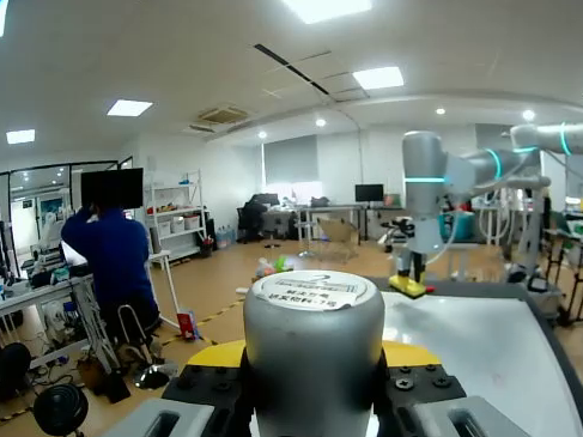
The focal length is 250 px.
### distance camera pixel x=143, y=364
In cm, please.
About 134.5 cm

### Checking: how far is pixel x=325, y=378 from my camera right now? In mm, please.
About 64 mm

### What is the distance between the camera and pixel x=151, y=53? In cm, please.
About 183.8 cm

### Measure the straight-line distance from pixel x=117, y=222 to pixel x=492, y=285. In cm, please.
About 187.4 cm

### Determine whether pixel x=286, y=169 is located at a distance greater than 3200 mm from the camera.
Yes

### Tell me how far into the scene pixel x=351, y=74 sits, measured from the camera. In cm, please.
About 287.6 cm

